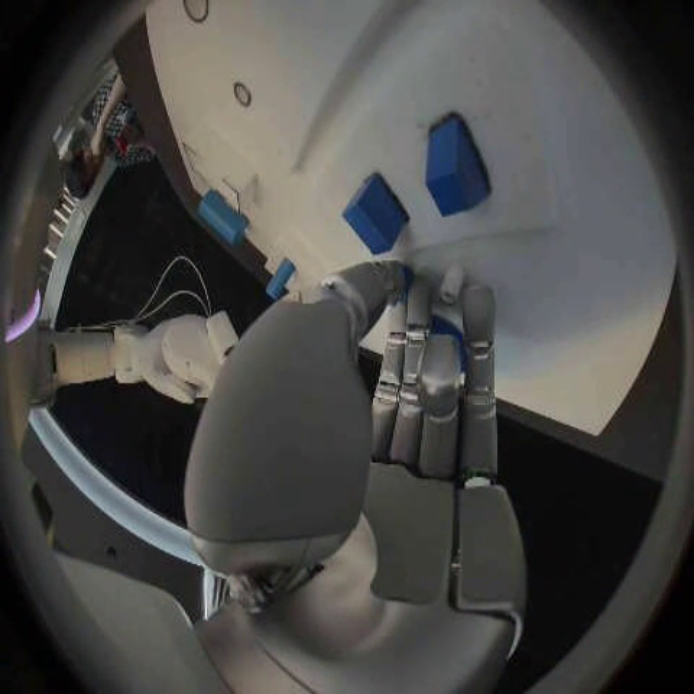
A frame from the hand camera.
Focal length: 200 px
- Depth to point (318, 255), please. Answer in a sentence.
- From the viewpoint of this photo, point (318, 255) is 6.4 inches away.
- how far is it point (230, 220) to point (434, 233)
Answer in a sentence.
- The direct distance between point (230, 220) and point (434, 233) works out to 8.9 inches.
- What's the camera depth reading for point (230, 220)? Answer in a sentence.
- The range from the camera to point (230, 220) is 7.5 inches.
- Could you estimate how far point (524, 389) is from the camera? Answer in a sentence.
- Measured from the camera, point (524, 389) is 4.8 inches away.
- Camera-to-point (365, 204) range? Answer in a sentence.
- The estimated depth of point (365, 204) from the camera is 2.5 inches.
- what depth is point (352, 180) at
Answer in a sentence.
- Point (352, 180) lies at roughly 3.0 inches from the camera.
